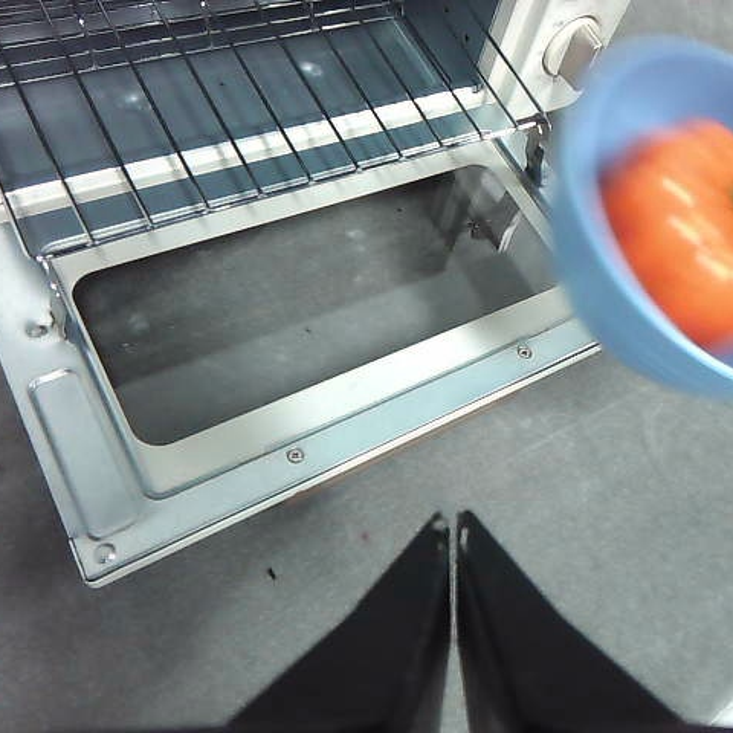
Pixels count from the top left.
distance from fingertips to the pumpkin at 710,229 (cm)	16.4
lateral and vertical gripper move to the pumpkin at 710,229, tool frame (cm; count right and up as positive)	[8.7, 3.2]
